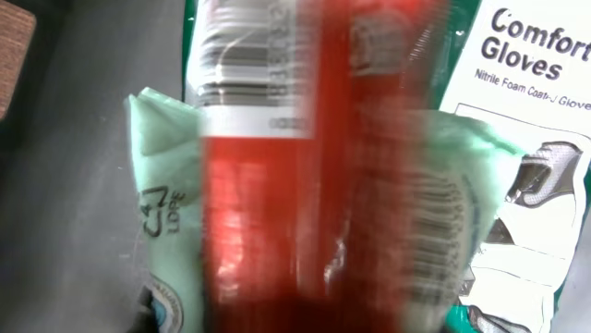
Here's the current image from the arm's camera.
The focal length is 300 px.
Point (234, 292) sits 6.1 centimeters from the camera.
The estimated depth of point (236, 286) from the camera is 6.1 centimeters.
